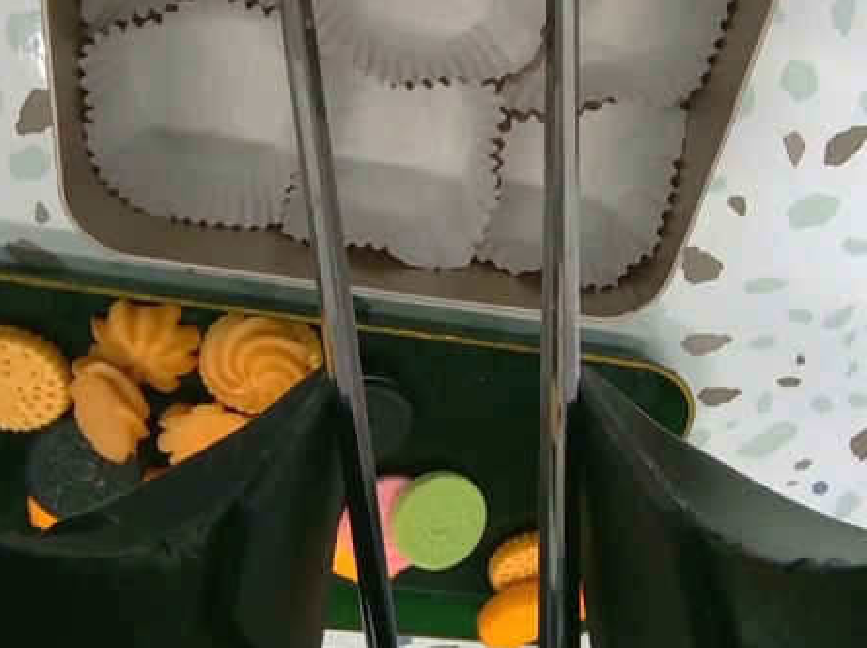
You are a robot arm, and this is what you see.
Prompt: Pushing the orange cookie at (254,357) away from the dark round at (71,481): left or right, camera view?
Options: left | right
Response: right

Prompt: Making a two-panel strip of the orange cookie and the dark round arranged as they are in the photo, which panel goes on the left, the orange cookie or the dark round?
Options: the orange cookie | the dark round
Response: the dark round

